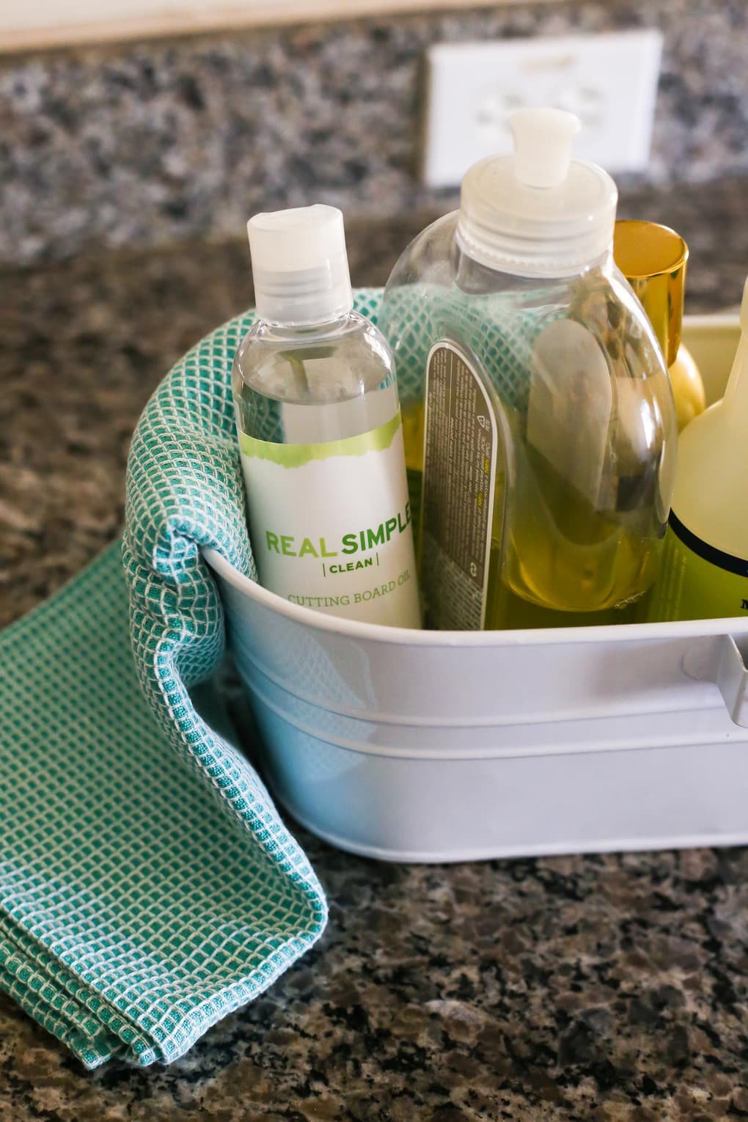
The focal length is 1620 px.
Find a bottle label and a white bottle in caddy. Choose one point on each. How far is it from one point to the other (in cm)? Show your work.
Bottle label: at (457, 491), depth ≈ 52.2 cm
White bottle in caddy: at (323, 431), depth ≈ 49.3 cm
Difference across the image ≈ 4.5 cm
Depth difference = 52.2 - 49.3 = 2.9 cm
Total distance = √(difference across the image² + depth difference²) = √(4.5² + 2.9²) = 5.4 cm
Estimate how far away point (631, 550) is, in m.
0.509
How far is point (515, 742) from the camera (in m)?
0.501
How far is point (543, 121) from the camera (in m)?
0.462
